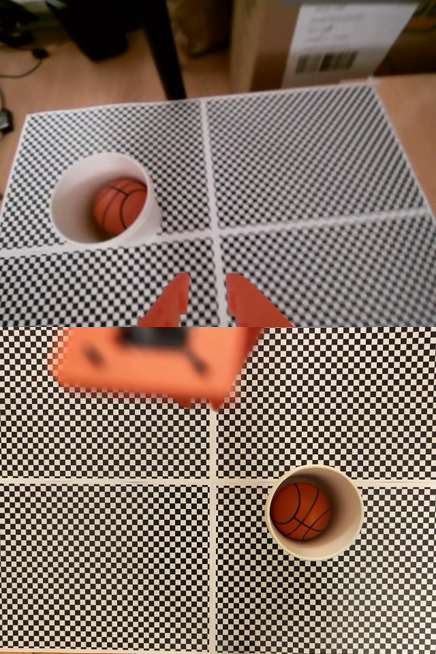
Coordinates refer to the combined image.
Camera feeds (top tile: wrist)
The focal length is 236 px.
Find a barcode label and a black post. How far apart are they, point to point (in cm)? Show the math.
Barcode label: at (327, 41), depth ≈ 47.5 cm
Black post: at (163, 48), depth ≈ 30.6 cm
Difference across the image ≈ 30.6 cm
Depth difference = 47.5 − 30.6 = 16.9 cm
Distance = √(difference across the image² + depth difference²) = √(30.6² + 16.9²) = 35.0 cm
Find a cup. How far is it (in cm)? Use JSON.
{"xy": [82, 197], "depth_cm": 25.0}
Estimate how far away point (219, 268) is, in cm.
28.3
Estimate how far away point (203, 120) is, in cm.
34.6
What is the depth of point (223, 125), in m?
0.345
